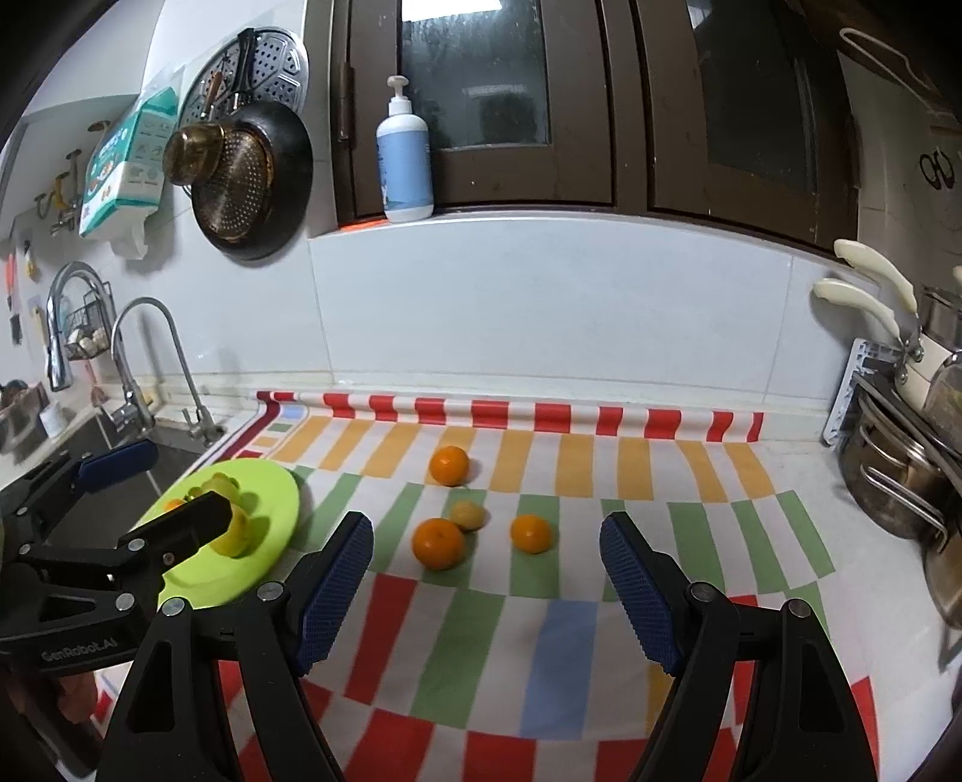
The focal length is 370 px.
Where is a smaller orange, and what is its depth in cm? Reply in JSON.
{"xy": [533, 536], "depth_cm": 28.0}
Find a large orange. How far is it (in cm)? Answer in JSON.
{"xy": [436, 541], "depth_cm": 26.9}
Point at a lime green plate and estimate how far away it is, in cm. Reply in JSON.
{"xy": [208, 579], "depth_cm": 24.3}
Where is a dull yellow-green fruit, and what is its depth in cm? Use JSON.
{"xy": [466, 514], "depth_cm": 31.0}
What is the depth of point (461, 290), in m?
0.399
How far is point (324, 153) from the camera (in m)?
0.369
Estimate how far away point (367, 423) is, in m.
0.477
